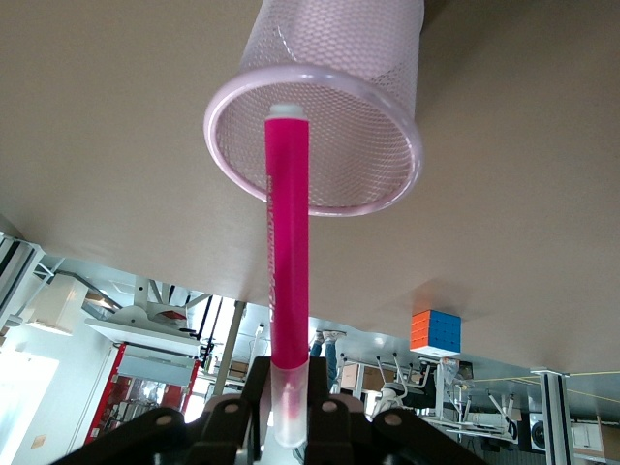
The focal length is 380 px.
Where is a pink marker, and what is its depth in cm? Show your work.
Location: (288, 252)
Edges: (269, 275), (308, 275)
Apparent size = 308 - 269 = 39 px
Real size ≈ 1.3 cm
Depth = focal length * real size / apparent size = 380 * 1.3 / 39 = 12.7 cm
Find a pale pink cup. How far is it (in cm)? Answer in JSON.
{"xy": [325, 116], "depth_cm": 18.6}
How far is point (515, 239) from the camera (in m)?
0.364
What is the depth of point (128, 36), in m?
0.228
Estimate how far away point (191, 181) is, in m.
0.368
